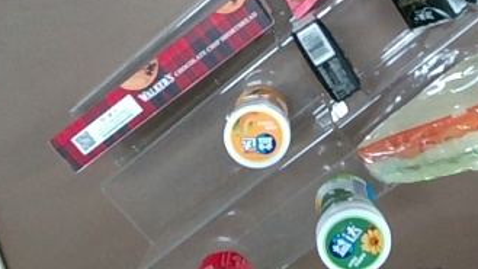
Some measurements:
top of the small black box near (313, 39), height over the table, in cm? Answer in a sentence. Measured up from the table, the highest point of the small black box near (313, 39) is at 14.5 cm.
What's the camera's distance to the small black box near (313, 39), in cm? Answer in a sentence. The small black box near (313, 39) sits 47.2 cm from the camera.
